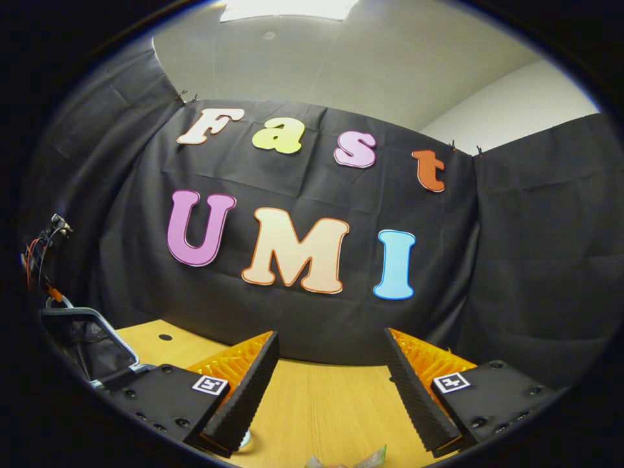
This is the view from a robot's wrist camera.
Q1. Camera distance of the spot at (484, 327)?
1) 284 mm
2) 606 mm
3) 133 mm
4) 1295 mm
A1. 2) 606 mm

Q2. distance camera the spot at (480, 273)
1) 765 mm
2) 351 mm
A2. 1) 765 mm

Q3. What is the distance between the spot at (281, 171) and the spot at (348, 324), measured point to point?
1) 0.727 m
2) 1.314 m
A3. 1) 0.727 m

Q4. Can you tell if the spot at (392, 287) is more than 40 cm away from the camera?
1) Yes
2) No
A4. 1) Yes

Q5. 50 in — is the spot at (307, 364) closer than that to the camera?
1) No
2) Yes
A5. 2) Yes

